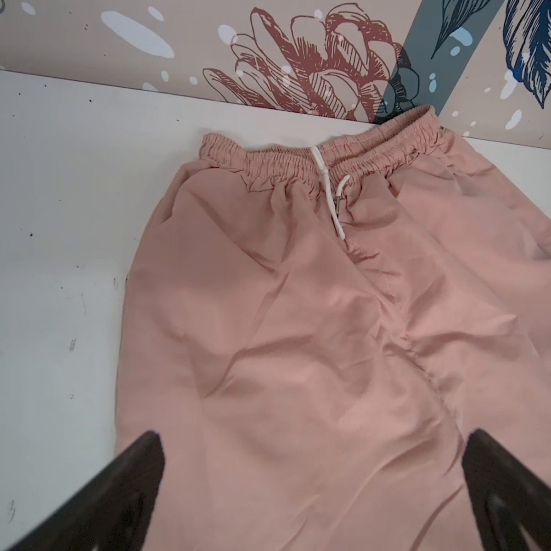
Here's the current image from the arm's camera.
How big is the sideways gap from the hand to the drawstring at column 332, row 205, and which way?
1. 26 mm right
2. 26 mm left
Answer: 1
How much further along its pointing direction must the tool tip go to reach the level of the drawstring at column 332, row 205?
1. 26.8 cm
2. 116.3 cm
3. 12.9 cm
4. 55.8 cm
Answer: 1
